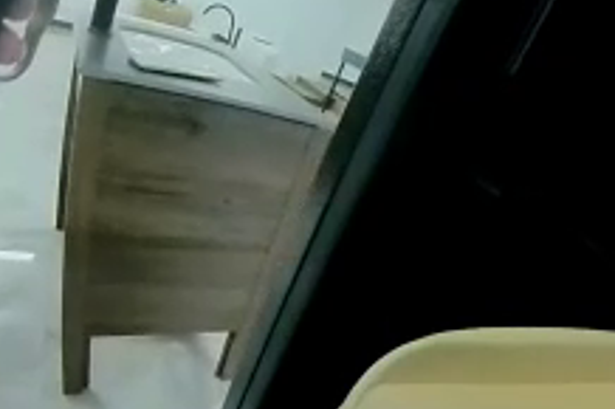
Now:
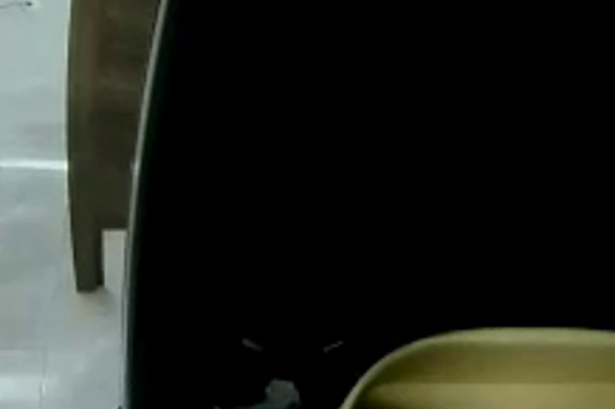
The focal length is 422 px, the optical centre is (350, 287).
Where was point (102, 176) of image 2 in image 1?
[97, 291]
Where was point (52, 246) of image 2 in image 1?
[36, 351]
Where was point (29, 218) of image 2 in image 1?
[12, 324]
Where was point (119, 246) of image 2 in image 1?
[103, 347]
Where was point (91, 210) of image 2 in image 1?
[82, 319]
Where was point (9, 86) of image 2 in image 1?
out of view
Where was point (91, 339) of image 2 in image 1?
out of view
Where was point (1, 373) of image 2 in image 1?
out of view
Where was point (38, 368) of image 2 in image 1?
out of view
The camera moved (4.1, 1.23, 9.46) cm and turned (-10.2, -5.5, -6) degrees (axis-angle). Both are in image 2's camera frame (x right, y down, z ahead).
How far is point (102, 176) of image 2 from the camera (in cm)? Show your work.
Match in image 1: (97, 291)
Lens distortion: too large to triangulate
Depth by eye ≈ 76.7 cm
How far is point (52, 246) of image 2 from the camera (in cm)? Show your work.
Match in image 1: (36, 351)
Lens distortion: too large to triangulate
Depth by eye ≈ 106.1 cm
